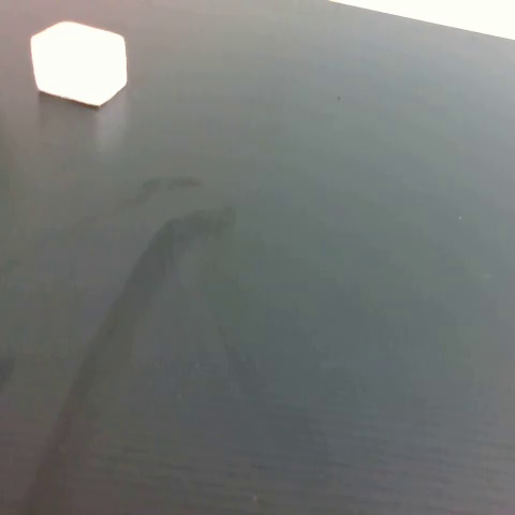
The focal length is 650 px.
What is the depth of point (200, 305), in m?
0.238
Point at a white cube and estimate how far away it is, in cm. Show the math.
Location: (79, 59)
Opposite edges: (68, 99), (87, 25)
Size in pixels = √((87 - 68)² + (99 - 25)²) = 76 px
Real size ≈ 3.9 cm
Distance from the camera = focal length × real size / size in pixels = 650 × 3.9 / 76 = 33.4 cm
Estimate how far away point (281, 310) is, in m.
0.244
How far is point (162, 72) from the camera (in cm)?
36.8
